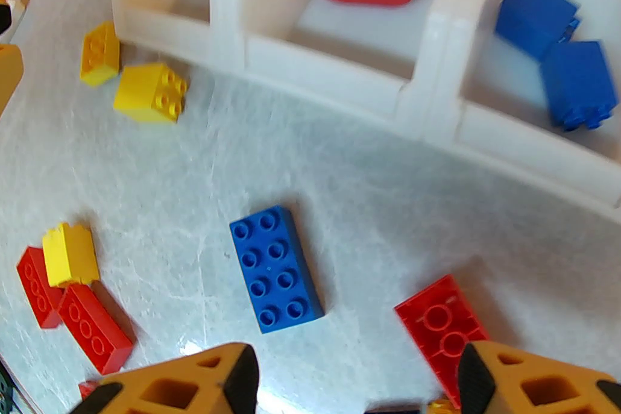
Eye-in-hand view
Prompt: How far to go forward till I'm level with the blue lego @ [535, 18]? Report lengths in centimeters. No need to be exact.
Response: In the pointing direction, the distance still to close between the jaws and the blue lego @ [535, 18] is 15 centimeters.

Prompt: How far are the gripper fingertips from the red lego @ [439, 319]? Report lengths in centimeters. No need to be exact.
Response: The gap between the jaw tips and the red lego @ [439, 319] is about 10 centimeters.

Prompt: Is 40 centimeters more than the distance from the fingertips to the yellow lego @ [69, 250]?
Response: Yep.

Prompt: distance left right from fingers to the blue lego @ [535, 18]? Report lengths in centimeters. No need to be exact.
Response: Seen from the wrist camera, the blue lego @ [535, 18] is offset from the fingertips by 10 centimeters to the right.

Prompt: gripper axis vs the blue brick @ [281, 291]: inside 5 centimeters?
Response: Nope.

Prompt: As seen by the hand camera, should the hand move up or down to line up on the blue lego @ [535, 18]?
Response: As shown by the wrist cam, the gripper reaches the blue lego @ [535, 18] in aim by moving up.

